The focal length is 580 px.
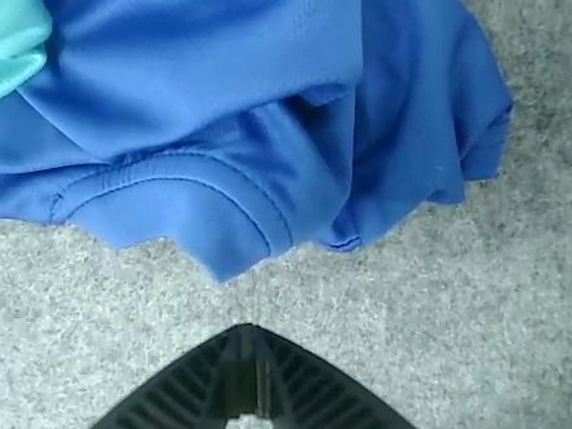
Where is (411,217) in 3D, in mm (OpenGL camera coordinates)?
(41, -1, -191)

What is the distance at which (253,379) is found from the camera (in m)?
0.12

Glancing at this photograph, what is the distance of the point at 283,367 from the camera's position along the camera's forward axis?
11.7 centimetres

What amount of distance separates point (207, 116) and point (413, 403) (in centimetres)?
12.0

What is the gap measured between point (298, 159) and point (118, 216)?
0.06 m

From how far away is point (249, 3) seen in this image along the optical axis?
0.484 feet

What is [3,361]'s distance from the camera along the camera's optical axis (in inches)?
8.54

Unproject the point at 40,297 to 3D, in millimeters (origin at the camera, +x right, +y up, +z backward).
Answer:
(-89, -30, -211)

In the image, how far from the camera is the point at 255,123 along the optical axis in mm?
156

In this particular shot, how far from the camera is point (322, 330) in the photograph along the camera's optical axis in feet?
0.65

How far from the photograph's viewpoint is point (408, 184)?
0.542 feet

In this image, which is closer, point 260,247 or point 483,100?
point 260,247

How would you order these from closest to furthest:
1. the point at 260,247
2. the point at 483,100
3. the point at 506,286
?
the point at 260,247 < the point at 483,100 < the point at 506,286

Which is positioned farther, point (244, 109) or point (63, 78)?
point (63, 78)

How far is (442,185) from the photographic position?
0.539ft

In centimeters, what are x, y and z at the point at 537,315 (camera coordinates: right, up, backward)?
(8.3, -3.3, -19.1)

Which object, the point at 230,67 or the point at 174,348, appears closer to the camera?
the point at 230,67

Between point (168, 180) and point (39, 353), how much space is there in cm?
10.1

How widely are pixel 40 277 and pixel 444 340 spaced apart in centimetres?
14.4

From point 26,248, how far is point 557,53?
0.19 meters

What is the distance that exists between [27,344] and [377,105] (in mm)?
152

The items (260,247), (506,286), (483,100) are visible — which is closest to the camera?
(260,247)

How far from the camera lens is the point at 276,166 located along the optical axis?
15.1 cm
